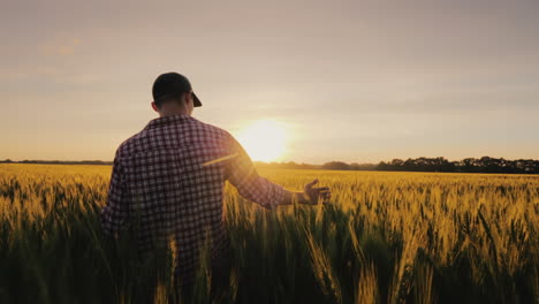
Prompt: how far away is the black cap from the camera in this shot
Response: The camera is 1.56 m from the black cap.

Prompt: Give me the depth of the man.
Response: Looks like 1.50 m.

